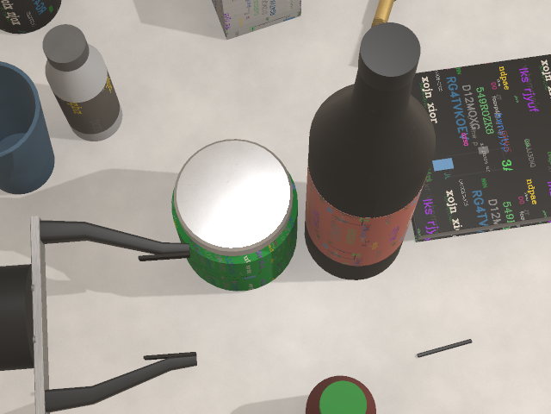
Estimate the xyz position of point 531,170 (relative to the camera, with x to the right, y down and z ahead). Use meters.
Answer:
(0.197, -0.028, 0.791)

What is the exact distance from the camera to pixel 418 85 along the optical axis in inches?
32.09

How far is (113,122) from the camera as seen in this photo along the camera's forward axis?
80.9 cm

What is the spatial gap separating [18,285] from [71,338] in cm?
12.4

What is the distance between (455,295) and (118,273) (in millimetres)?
256

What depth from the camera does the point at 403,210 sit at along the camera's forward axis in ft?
2.122

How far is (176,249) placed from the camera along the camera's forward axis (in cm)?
69.3

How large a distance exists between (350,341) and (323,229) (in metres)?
0.111

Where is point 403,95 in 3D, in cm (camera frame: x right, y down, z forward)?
(6.6, -5.8, 53.4)

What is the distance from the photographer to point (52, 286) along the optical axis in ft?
2.571

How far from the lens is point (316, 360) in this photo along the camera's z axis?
2.504 feet

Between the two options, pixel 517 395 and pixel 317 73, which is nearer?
pixel 517 395

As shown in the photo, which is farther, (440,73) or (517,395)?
(440,73)

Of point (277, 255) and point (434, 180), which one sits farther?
point (434, 180)

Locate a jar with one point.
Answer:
(236,214)

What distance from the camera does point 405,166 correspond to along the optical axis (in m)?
0.593

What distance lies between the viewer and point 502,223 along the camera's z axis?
0.784 meters

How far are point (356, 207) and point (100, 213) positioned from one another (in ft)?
0.843
